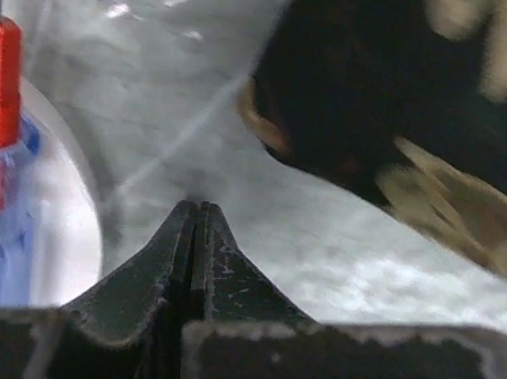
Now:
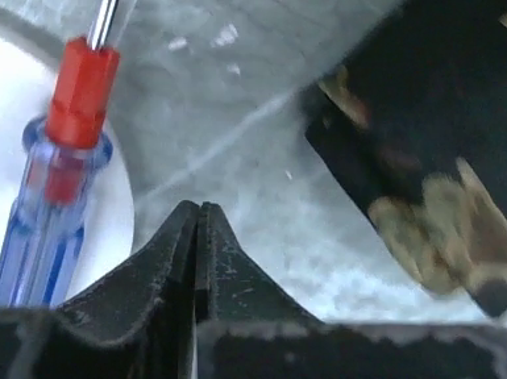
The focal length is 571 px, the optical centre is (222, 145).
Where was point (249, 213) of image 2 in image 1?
[243, 202]
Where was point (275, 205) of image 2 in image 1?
[273, 191]
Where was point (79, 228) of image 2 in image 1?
[20, 236]
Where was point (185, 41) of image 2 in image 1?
[125, 6]
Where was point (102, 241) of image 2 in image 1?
[67, 245]
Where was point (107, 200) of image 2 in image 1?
[61, 201]
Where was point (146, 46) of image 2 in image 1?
[81, 18]
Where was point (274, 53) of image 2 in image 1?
[240, 10]
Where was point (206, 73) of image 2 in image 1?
[159, 42]
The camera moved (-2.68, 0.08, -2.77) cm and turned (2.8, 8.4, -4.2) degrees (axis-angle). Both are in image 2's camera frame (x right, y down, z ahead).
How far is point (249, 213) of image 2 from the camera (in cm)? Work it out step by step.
Match in image 1: (243, 202)
Lens distortion: small
With the camera's turn undone = (243, 202) rotated by (-2.8, -8.4, 4.2) degrees = (154, 229)
Disparity in x = 154 - 249 = -95 px
Pixels from centre = 154 - 222 = -68 px
Depth = (focal length × move right - pixels from centre × move ahead) / disparity = (571 × (-2.68) - (-68) × (-2.77)) / (-95) = (-1530.28 - 188.36) / (-95) = -1718.64 / (-95) = 18.1 cm
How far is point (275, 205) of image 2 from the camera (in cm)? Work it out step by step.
Match in image 1: (273, 191)
Lens distortion: small
With the camera's turn undone = (273, 191) rotated by (-2.8, -8.4, 4.2) degrees = (185, 220)
Disparity in x = 185 - 275 = -90 px
Pixels from centre = 185 - 222 = -37 px
Depth = (focal length × move right - pixels from centre × move ahead) / disparity = (571 × (-2.68) - (-37) × (-2.77)) / (-90) = (-1530.28 - 102.49) / (-90) = -1632.77 / (-90) = 18.1 cm
